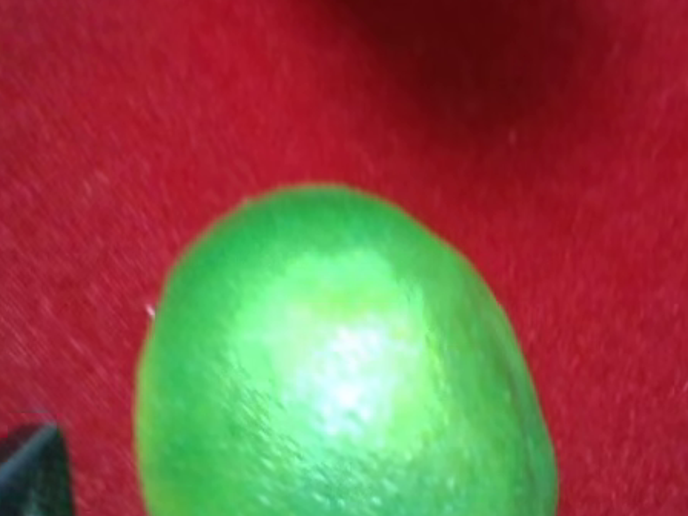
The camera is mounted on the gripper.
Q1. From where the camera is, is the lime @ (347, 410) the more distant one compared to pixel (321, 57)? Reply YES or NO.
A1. NO

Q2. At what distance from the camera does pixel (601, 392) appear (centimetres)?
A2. approx. 19.2cm

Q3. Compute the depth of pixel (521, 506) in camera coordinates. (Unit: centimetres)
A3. approx. 13.3cm

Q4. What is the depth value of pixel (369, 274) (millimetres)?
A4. approx. 136mm

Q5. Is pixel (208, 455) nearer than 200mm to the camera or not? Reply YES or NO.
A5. YES

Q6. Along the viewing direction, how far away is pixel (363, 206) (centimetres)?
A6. approx. 14.8cm

